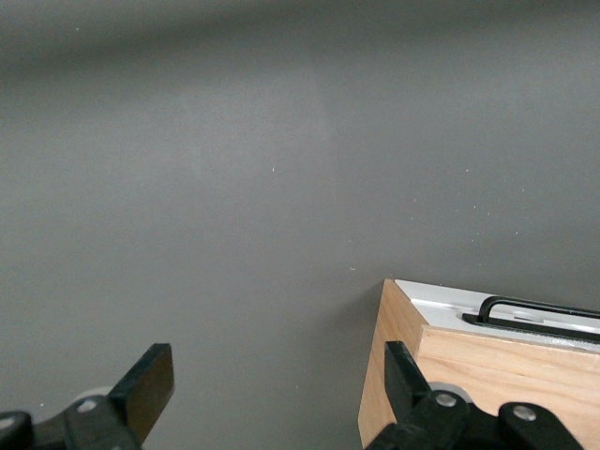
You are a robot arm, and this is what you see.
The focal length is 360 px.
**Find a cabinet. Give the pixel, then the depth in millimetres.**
x=469, y=375, 385 mm

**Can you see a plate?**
No

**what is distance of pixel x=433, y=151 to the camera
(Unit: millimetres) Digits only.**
565

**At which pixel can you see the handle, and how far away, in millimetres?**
x=540, y=315, 435 mm

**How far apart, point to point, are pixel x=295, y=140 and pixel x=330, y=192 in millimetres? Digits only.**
98

